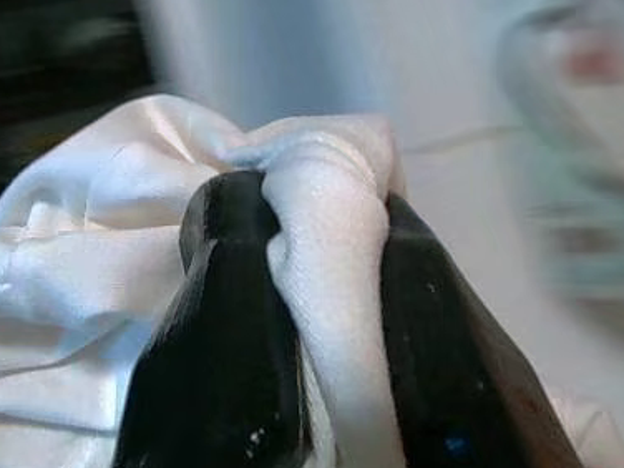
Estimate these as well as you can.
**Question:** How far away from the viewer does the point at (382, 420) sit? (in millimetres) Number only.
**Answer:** 61

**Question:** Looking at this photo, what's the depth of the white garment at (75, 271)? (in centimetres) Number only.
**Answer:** 10.3

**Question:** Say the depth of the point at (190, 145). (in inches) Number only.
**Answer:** 4.5

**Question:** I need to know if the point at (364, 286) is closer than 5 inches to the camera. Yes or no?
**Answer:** Yes.

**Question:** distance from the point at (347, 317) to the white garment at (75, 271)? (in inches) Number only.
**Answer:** 2.2

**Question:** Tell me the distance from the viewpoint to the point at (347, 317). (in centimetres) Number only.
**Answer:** 6.4

